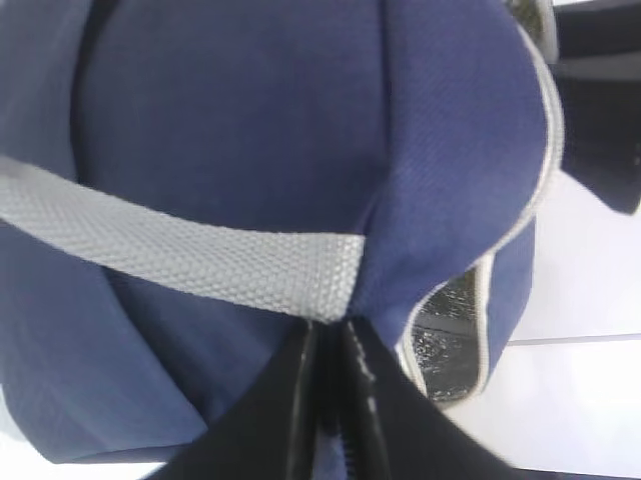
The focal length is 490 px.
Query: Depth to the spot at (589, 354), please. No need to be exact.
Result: Measured from the camera, the spot at (589, 354) is 79 cm away.
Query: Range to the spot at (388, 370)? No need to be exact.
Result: The spot at (388, 370) is at a depth of 9 cm.
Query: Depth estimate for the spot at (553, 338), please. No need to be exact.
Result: The spot at (553, 338) sits 80 cm from the camera.
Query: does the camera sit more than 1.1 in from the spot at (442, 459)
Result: yes
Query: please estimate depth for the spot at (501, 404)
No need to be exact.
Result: Relative to the camera, the spot at (501, 404) sits at a depth of 88 cm.
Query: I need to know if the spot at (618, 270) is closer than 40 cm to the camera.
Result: no
